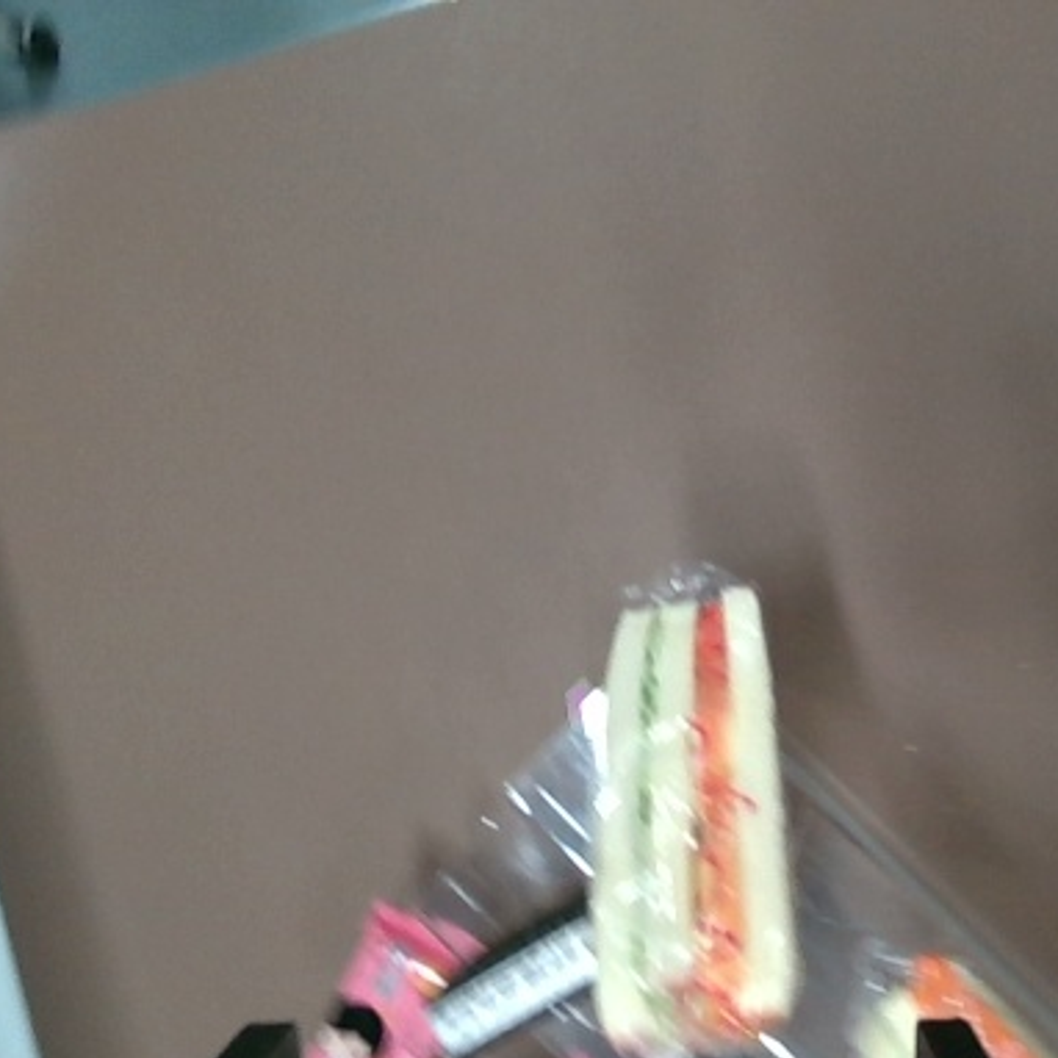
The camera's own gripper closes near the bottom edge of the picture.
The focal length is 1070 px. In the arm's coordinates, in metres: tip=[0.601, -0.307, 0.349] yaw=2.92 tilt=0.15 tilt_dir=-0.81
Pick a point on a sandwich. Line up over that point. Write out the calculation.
Sandwich: at (691, 818)
Going straight down, the gripper lands at: (711, 842)
Error right in the picture ≈ -0.006 m
Error up in the picture ≈ 0.005 m
Picture right, in the arm's axes = (cos(yaw), sin(yaw)) = (cos(2.92), sin(2.92)) = (-0.976, 0.220)
Picture up, in the arm's axes = (-sin(yaw), cos(yaw)) = (-0.220, -0.976)
Move = error right × picture right + error up × picture up = -0.006 × (-0.976, 0.220) + 0.005 × (-0.220, -0.976) = (0.005, -0.006) m
New position = tip + move = (0.601, -0.307) + (0.005, -0.006) = (0.606, -0.313) m
Distance to move = √(0.005² + (-0.006)²) = 0.008 m
Lined up already (within 0.02 m)? 0.008 < 0.02, so yes
